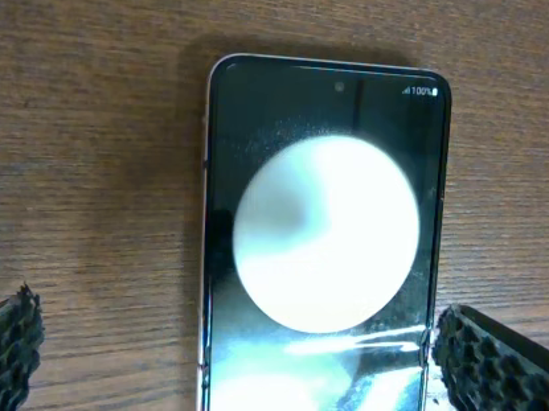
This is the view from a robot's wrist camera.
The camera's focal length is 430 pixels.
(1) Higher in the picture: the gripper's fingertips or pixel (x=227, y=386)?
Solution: the gripper's fingertips
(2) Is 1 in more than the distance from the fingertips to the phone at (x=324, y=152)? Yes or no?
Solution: no
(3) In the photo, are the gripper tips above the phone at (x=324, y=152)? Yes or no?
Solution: no
